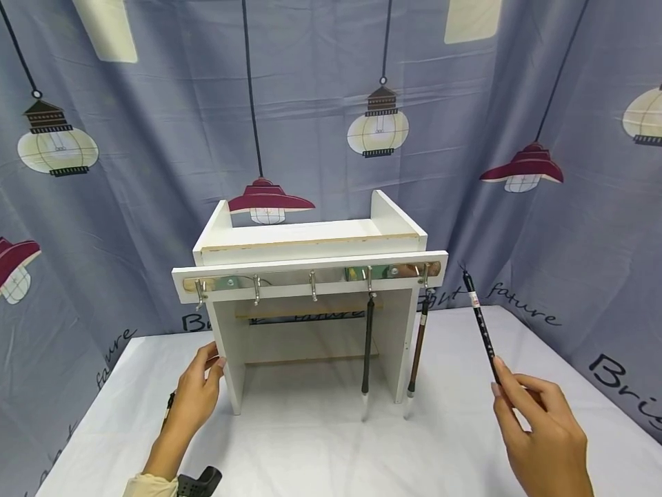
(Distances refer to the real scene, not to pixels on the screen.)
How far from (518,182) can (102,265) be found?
36.95 inches

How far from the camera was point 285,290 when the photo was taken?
46.6 centimetres

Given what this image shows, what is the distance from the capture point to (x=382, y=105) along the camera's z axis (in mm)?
628

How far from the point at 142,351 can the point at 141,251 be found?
29.5cm

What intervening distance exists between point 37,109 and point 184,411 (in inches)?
23.25

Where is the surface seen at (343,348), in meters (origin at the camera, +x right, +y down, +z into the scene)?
(0.027, 0.258, 0.768)

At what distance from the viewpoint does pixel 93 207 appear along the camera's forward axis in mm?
598

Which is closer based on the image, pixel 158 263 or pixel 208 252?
pixel 208 252

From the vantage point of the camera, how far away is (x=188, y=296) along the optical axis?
44.5cm

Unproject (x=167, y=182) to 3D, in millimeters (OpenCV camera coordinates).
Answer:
(-326, -146, 623)

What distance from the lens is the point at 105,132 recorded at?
548 mm

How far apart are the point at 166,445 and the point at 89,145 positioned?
0.556 metres

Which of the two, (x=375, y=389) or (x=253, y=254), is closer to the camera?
(x=253, y=254)

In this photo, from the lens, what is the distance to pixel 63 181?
555mm

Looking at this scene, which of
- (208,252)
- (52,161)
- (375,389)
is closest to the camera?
(208,252)

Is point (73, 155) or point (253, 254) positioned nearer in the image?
point (253, 254)

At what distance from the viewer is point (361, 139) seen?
64.5 cm

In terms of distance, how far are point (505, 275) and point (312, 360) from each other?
56.6 cm

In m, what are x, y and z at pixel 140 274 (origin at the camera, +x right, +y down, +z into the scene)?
(-0.438, 0.066, 0.708)

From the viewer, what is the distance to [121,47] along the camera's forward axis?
1.609 ft

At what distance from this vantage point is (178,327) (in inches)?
33.13

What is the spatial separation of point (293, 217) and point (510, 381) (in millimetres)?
490

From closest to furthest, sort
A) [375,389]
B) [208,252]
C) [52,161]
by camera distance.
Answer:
[208,252], [52,161], [375,389]
